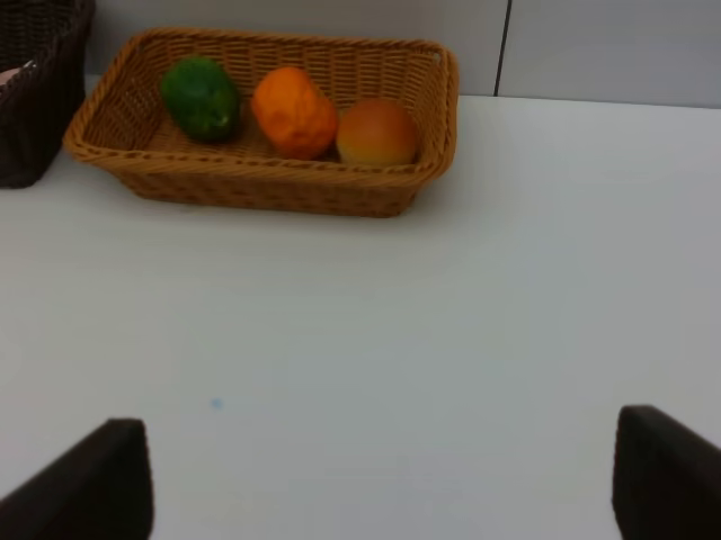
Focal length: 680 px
I'm trying to figure out which is smaller in real life, the fruit seen at (201, 97) or the tan basket seen at (259, 187). Which is it? -> the fruit
Horizontally in the photo, is the path from the tan basket seen at (259, 187) to the dark basket seen at (39, 111) to the right or to the left? -> left
To get to the dark basket seen at (39, 111), must the fruit seen at (201, 97) move right or left in the picture? -> left
In the image, is the tan basket seen at (259, 187) up or down from the fruit seen at (201, 97)? -> down
